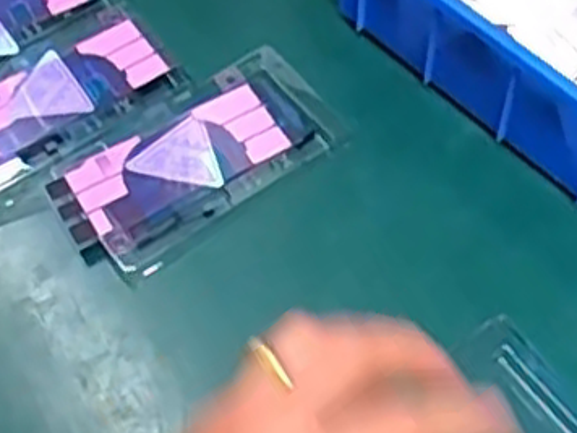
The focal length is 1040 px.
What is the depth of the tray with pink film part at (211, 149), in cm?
49.0
